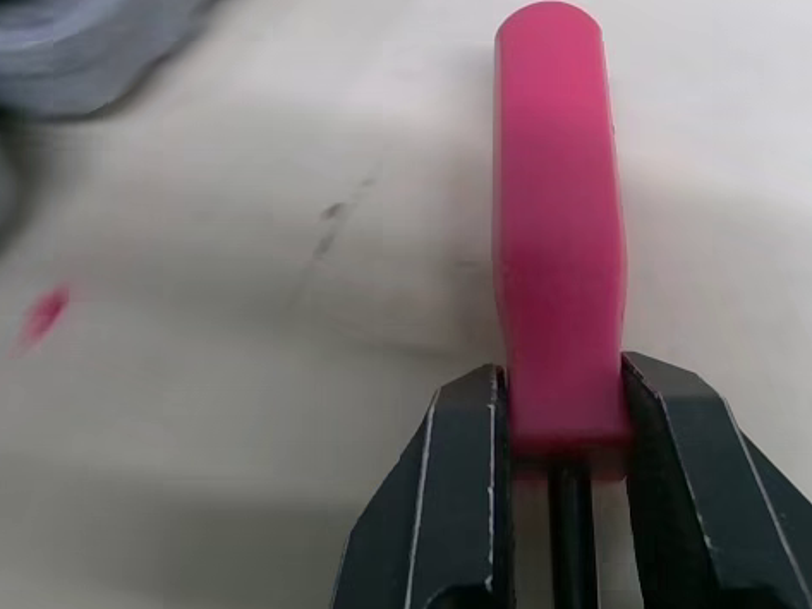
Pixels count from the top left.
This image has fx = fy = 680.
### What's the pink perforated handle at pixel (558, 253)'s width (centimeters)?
1.9 cm

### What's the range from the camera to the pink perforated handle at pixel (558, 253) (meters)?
0.100 m

